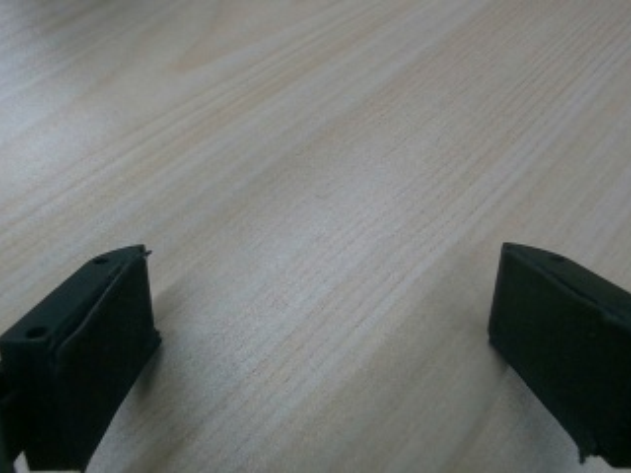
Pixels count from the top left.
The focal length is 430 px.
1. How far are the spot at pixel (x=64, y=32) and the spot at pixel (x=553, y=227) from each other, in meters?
I'd say 0.176 meters.
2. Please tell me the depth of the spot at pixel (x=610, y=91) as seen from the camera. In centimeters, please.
15.1 centimeters.
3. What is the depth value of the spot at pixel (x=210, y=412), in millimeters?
About 93 millimeters from the camera.
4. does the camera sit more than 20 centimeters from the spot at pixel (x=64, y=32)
No.
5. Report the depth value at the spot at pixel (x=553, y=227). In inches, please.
It's 4.8 inches away.
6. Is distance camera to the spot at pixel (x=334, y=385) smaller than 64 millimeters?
No.
